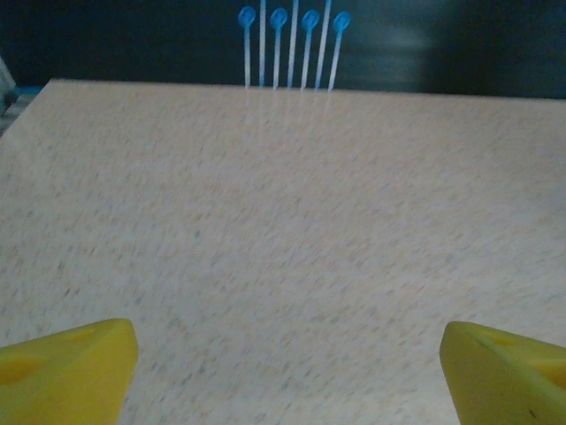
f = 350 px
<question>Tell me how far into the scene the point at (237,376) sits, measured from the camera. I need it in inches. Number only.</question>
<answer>8.5</answer>
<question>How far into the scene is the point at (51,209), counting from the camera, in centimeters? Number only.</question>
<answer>29.9</answer>
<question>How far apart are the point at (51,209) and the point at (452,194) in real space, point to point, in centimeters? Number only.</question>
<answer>37.3</answer>
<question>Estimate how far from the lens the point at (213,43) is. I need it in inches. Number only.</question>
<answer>16.5</answer>
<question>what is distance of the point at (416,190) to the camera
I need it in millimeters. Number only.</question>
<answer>339</answer>
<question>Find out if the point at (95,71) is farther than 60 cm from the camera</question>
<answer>nope</answer>
